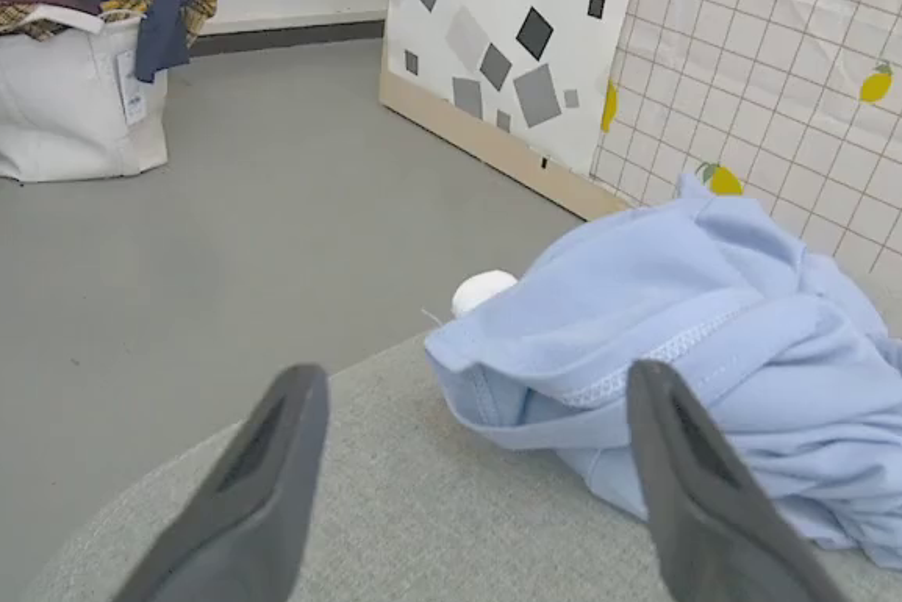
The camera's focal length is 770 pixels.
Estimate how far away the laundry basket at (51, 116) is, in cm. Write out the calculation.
Physical size ≈ 21.9 cm
Endpoints: (41, 40), (61, 180)
Size in the image = sqrt((61 - 41)^2 + (180 - 40)^2) = 141 px
Depth = focal length * physical size / size in the image = 770 * 21.9 / 141 = 119.6 cm
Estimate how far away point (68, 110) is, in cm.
115.4
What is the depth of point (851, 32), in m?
0.918
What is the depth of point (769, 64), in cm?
100.3
